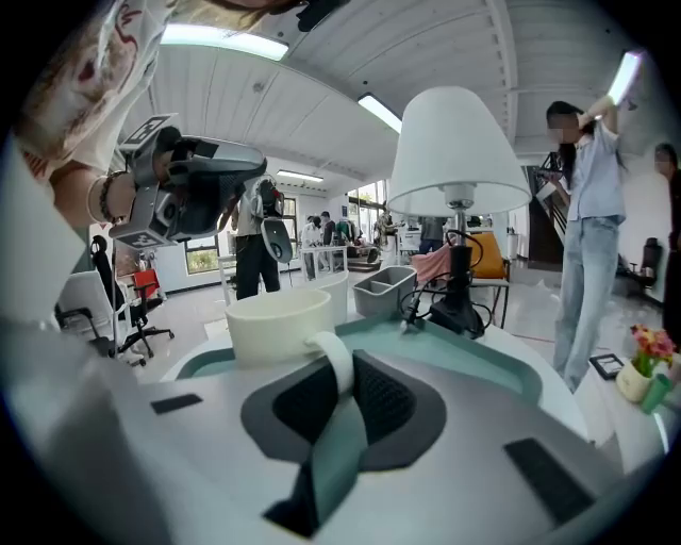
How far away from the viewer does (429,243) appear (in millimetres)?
2552

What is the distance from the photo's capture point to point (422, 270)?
2.101 m

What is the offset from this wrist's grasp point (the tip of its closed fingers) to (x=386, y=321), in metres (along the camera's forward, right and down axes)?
(0.165, 0.081, 0.036)

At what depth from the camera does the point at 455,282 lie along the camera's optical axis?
22.4 centimetres

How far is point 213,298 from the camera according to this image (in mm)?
3310

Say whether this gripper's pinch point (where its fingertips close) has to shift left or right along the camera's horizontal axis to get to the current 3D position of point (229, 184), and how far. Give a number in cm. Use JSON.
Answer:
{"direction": "left", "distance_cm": 13.1}

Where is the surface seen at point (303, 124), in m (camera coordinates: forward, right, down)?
(2.126, -0.707, -2.530)

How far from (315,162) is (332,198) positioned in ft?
7.490

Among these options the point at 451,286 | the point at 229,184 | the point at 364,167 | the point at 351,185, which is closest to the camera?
the point at 229,184

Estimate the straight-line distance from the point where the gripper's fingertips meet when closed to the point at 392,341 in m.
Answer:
0.148

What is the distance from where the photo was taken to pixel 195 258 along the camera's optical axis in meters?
3.729

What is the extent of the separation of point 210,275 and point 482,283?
6.035 m

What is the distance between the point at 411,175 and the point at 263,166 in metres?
0.176

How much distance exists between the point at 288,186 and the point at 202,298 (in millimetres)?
4297

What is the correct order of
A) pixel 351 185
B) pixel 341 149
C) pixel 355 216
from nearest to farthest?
pixel 341 149 → pixel 351 185 → pixel 355 216

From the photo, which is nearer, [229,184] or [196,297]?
[229,184]

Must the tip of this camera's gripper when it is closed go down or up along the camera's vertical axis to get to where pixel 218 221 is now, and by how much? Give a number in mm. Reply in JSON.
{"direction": "up", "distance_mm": 115}

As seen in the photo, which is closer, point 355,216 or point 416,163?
point 416,163

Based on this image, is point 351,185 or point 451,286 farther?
point 351,185

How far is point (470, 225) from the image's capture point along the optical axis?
332.2cm

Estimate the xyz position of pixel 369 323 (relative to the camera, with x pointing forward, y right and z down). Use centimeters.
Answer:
(26.4, 4.2, 8.7)

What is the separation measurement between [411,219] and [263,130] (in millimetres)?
3601

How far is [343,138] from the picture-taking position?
2.659 metres

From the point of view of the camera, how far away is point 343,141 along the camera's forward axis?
2.729 meters

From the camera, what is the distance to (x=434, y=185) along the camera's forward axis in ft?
0.482

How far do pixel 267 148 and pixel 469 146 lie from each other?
12.740 feet

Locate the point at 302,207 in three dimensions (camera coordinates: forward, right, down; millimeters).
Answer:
(5432, -1522, -2328)
